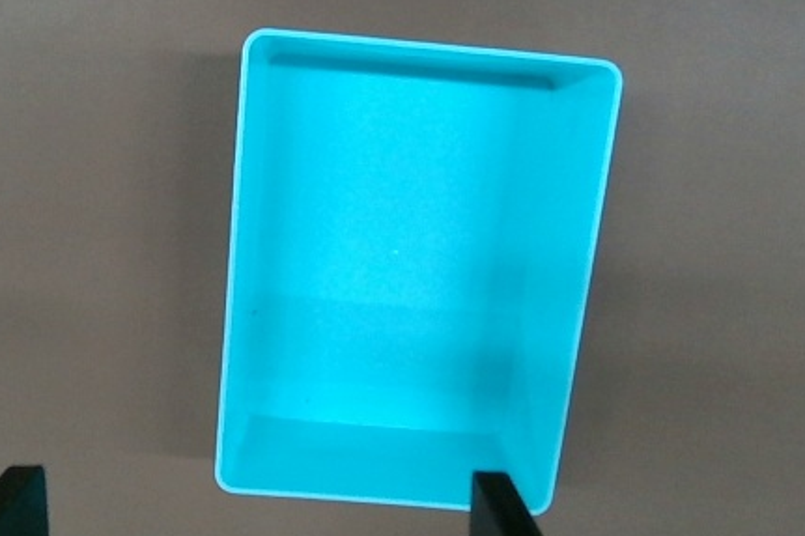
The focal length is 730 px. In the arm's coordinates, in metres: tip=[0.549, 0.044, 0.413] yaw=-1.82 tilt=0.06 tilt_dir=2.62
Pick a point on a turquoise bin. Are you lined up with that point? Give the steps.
Turquoise bin: at (423, 182)
Where the gripper would land: (301, 210)
Error right in the picture ≈ 0.096 m
Error up in the picture ≈ 0.021 m
Picture right, in the arm's axes = (cos(yaw), sin(yaw)) = (cos(-1.82), sin(-1.82)) = (-0.247, -0.969)
Picture up, in the arm's axes = (-sin(yaw), cos(yaw)) = (0.969, -0.247)
Move = error right × picture right + error up × picture up = 0.096 × (-0.247, -0.969) + 0.021 × (0.969, -0.247) = (-0.003, -0.098) m
Target = tip + move = (0.549, 0.044) + (-0.003, -0.098) = (0.546, -0.054) m
Distance to move = √((-0.003)² + (-0.098)²) = 0.098 m
Lined up (within 0.02 m)? 0.098 ≥ 0.02, so no
